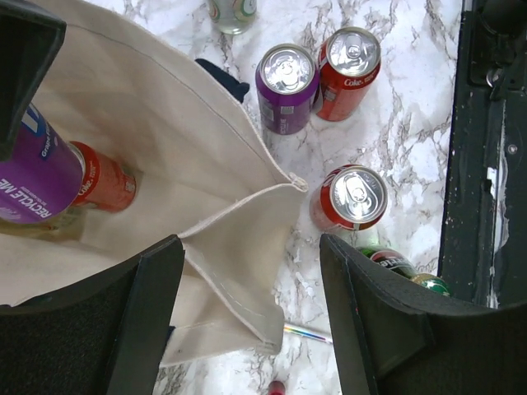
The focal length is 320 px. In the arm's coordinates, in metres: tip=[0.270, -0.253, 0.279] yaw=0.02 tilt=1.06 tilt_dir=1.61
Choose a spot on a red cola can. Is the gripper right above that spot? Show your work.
Red cola can: at (350, 201)
Spot straight below the gripper: (266, 255)
Offset right in the image: about 0.080 m
Offset up in the image: about 0.046 m
Image right, in the arm's axes = (cos(yaw), sin(yaw)) = (cos(0.02), sin(0.02)) = (1.000, 0.020)
Image up, in the arm's axes = (-sin(yaw), cos(yaw)) = (-0.020, 1.000)
Move = offset right * image right + offset up * image up = 0.080 * (1.000, 0.020) + 0.046 * (-0.020, 1.000) = (0.079, 0.048) m
Goal = tip + move = (0.270, -0.253) + (0.079, 0.048) = (0.349, -0.205) m
Length of the move = sqrt(0.079^2 + 0.048^2) = 0.092 m
Lined up (within 0.02 m)? 0.092 >= 0.02, so no
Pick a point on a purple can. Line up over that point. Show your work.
Purple can: at (41, 177)
Spot straight below the gripper: (266, 255)
Offset right in the image: about -0.131 m
Offset up in the image: about 0.042 m
Image right, in the arm's axes = (cos(yaw), sin(yaw)) = (cos(0.02), sin(0.02)) = (1.000, 0.020)
Image up, in the arm's axes = (-sin(yaw), cos(yaw)) = (-0.020, 1.000)
Move = offset right * image right + offset up * image up = -0.131 * (1.000, 0.020) + 0.042 * (-0.020, 1.000) = (-0.132, 0.039) m
Goal = tip + move = (0.270, -0.253) + (-0.132, 0.039) = (0.138, -0.214) m
Length of the move = sqrt((-0.132)^2 + 0.039^2) = 0.138 m
Lined up before moving (within 0.02 m)? 0.138 >= 0.02, so no
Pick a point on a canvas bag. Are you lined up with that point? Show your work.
Canvas bag: at (119, 92)
Spot straight below the gripper: (266, 255)
Offset right in the image: about -0.122 m
Offset up in the image: about 0.134 m
Image right, in the arm's axes = (cos(yaw), sin(yaw)) = (cos(0.02), sin(0.02)) = (1.000, 0.020)
Image up, in the arm's axes = (-sin(yaw), cos(yaw)) = (-0.020, 1.000)
Move = offset right * image right + offset up * image up = -0.122 * (1.000, 0.020) + 0.134 * (-0.020, 1.000) = (-0.125, 0.132) m
Goal = tip + move = (0.270, -0.253) + (-0.125, 0.132) = (0.145, -0.121) m
Length of the move = sqrt((-0.125)^2 + 0.132^2) = 0.182 m
Lined up (within 0.02 m)? 0.182 >= 0.02, so no
